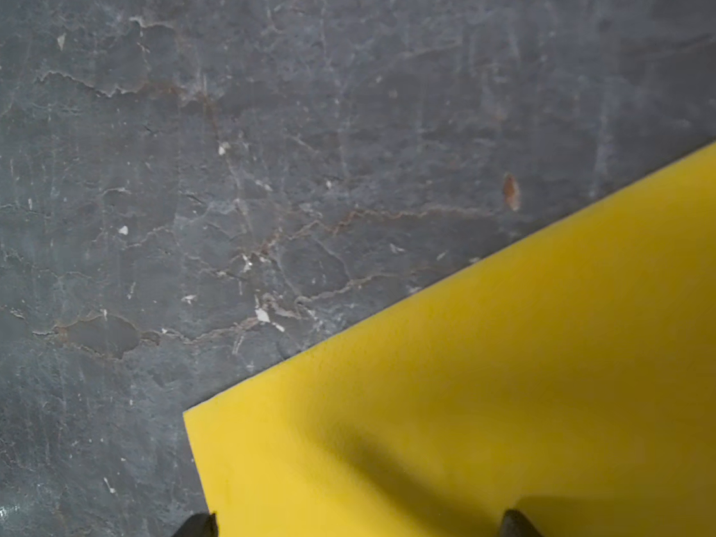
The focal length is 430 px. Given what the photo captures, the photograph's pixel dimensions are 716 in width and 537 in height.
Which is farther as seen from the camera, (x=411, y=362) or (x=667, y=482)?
(x=411, y=362)

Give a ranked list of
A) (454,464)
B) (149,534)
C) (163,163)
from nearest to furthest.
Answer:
(454,464), (163,163), (149,534)

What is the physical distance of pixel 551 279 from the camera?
86mm

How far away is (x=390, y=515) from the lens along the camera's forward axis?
0.10 meters

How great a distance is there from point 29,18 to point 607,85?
218 mm

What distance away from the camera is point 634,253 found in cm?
7.9

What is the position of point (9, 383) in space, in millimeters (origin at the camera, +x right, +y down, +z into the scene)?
(-182, 57, 221)

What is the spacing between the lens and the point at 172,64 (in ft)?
0.46

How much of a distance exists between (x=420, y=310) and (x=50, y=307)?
17.8 centimetres

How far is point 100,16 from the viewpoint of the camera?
157mm

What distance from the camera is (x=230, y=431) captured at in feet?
0.44

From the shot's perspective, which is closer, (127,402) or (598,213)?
(598,213)

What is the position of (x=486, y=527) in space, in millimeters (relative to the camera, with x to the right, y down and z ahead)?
(29, 55, 93)

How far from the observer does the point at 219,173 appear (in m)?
0.13

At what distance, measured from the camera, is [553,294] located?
0.09 metres

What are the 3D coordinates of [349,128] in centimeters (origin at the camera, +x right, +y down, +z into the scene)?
(-0.2, -3.2, 10.9)

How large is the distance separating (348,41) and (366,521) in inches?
4.46

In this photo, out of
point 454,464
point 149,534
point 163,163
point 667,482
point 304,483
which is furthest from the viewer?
point 149,534

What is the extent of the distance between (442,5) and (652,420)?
0.09 m

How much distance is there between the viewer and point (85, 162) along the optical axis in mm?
169

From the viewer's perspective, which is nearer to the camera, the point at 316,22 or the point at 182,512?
the point at 316,22

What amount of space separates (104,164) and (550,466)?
6.73 inches
